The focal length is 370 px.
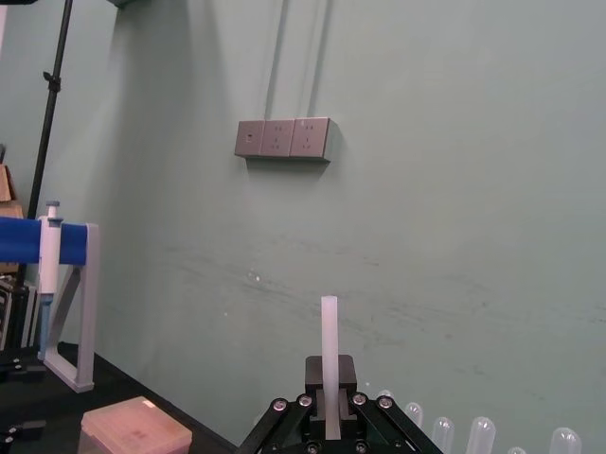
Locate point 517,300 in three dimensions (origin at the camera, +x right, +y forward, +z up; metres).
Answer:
(0.340, 0.598, -0.109)

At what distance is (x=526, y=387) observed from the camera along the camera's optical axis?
580mm

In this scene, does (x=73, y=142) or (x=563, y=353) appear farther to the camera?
(x=73, y=142)

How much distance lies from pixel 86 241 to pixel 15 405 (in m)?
0.266

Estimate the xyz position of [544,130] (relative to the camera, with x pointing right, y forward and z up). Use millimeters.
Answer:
(386, 598, 167)

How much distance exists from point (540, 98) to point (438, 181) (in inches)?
8.01

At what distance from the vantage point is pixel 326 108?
834 mm

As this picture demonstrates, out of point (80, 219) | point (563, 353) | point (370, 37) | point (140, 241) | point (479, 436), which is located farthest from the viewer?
point (80, 219)

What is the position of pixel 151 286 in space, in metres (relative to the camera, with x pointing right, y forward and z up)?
(-0.473, 1.129, -0.162)

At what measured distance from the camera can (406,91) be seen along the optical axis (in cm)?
73.3

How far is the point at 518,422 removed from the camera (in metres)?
0.582

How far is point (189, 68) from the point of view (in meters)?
1.119

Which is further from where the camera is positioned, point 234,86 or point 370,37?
point 234,86

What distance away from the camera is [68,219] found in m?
1.460

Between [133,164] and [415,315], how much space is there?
3.369ft

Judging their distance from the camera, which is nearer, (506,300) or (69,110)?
(506,300)

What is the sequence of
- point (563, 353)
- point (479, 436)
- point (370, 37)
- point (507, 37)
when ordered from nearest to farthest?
point (479, 436)
point (563, 353)
point (507, 37)
point (370, 37)

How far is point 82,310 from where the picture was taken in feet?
2.052

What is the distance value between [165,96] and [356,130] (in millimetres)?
708

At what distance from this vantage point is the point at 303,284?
82.6 cm

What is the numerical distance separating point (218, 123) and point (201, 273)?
1.365ft

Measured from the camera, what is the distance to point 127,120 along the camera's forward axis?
50.58 inches

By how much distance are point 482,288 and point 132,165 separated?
3.692ft
